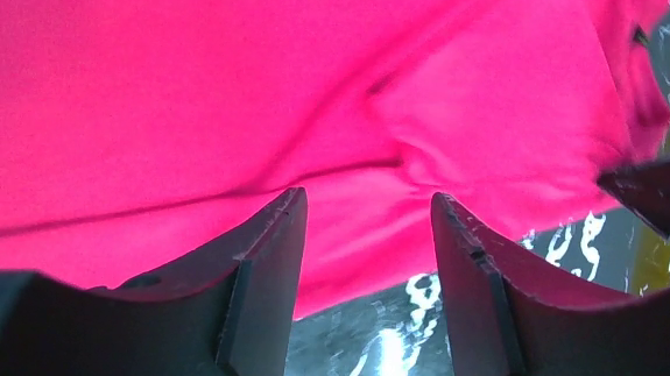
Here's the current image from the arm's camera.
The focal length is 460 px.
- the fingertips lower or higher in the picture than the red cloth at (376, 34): lower
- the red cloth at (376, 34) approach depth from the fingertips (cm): 13.3
